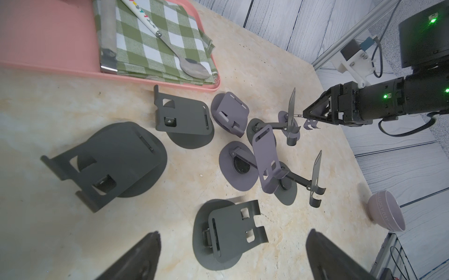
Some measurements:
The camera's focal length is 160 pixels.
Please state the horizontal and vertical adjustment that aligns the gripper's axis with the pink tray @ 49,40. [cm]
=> 20.3 centimetres to the left, then 11.0 centimetres up.
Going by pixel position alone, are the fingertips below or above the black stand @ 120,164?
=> Below.
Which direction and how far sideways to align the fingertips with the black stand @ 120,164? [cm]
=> 11.3 centimetres to the left.
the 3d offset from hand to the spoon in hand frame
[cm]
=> 6.3 centimetres to the left, then 8.1 centimetres up, then 23.2 centimetres forward.
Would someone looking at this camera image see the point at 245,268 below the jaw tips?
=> Yes.
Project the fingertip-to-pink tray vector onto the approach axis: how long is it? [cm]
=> 14.8 centimetres.
